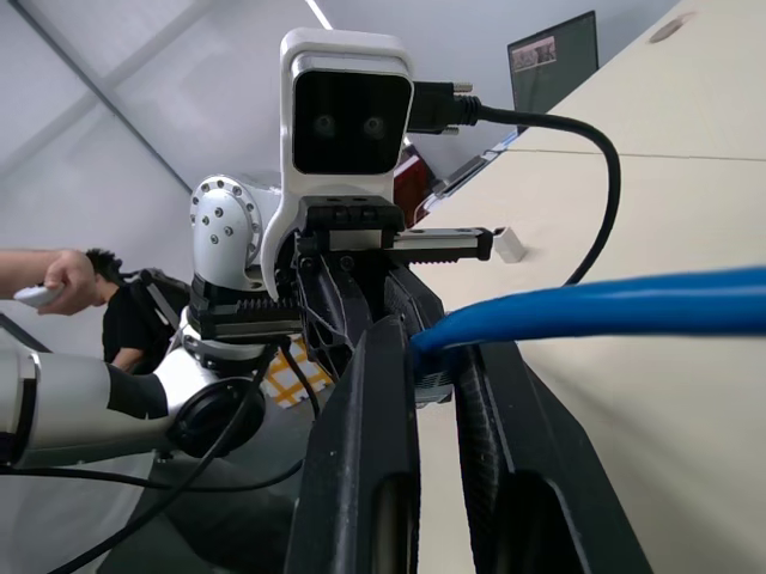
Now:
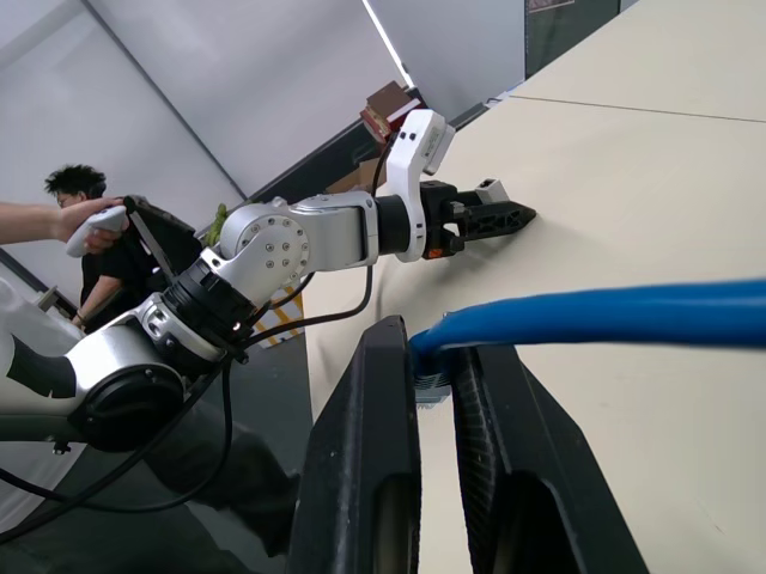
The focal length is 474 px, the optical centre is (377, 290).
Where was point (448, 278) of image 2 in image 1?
hidden
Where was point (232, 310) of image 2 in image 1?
moved
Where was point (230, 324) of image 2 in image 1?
moved
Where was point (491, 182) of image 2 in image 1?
[502, 230]
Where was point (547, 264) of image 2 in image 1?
hidden
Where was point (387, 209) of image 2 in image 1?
moved
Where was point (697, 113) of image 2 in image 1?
[686, 154]
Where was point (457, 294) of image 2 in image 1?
hidden
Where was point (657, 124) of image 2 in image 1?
[652, 167]
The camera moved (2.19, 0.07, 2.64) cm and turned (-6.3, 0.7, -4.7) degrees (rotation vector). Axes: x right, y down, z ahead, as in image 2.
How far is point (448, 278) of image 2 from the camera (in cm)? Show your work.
Same point in image 1: hidden, so can't triangulate
Depth by eye ≈ 39.6 cm
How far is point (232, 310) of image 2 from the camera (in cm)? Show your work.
Same point in image 1: it moved, so can't triangulate
Depth by eye ≈ 32.7 cm
